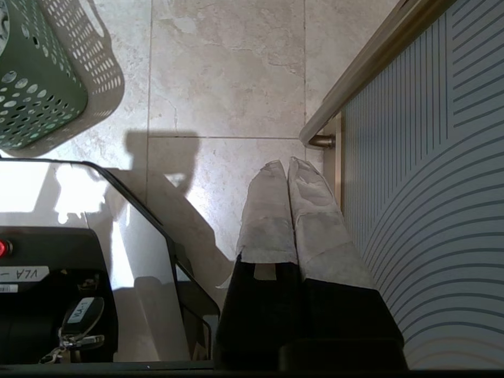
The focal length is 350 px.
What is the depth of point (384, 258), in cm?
43.6
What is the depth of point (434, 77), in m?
0.325
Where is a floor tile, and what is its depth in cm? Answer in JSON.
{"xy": [228, 31], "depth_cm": 74.0}
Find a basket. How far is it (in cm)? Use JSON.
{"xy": [26, 95], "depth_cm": 51.5}
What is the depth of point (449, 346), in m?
0.298
